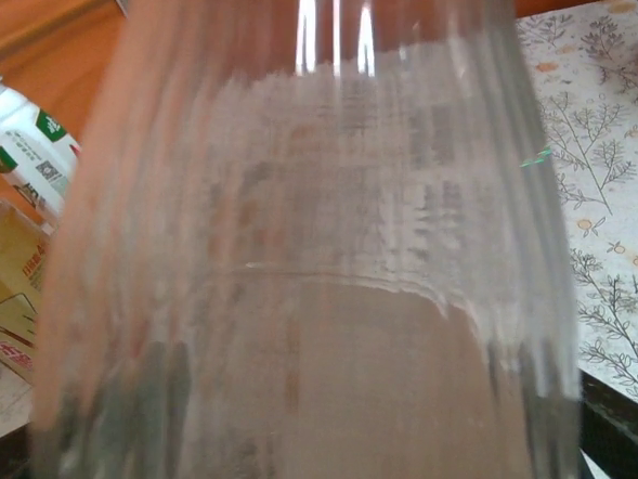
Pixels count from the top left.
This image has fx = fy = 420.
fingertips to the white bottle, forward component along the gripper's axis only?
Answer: About 0.254 m.
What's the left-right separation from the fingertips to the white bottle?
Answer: 0.250 m to the left.
